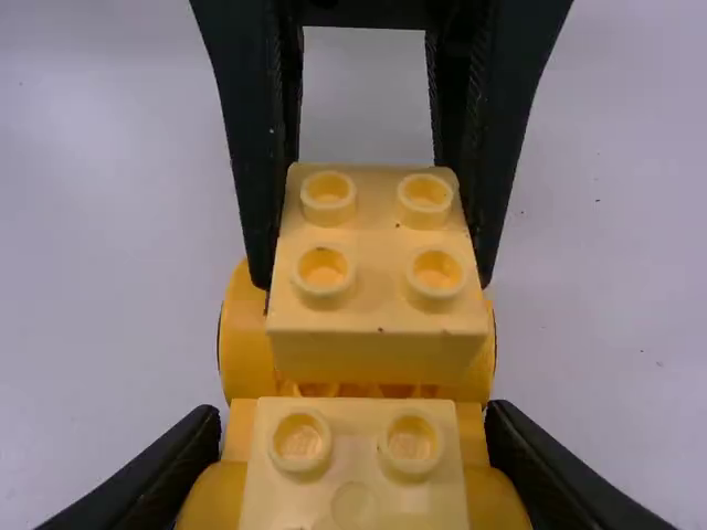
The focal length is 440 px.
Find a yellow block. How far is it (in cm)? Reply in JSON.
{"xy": [377, 300], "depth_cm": 6.4}
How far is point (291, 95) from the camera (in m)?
0.10
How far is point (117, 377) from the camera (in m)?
0.11
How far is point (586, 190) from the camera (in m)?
0.15
